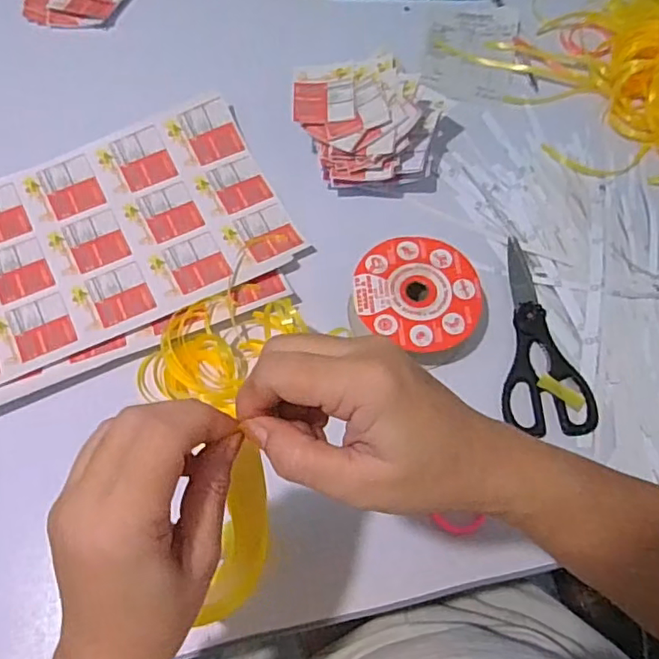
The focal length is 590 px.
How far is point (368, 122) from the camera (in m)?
0.537
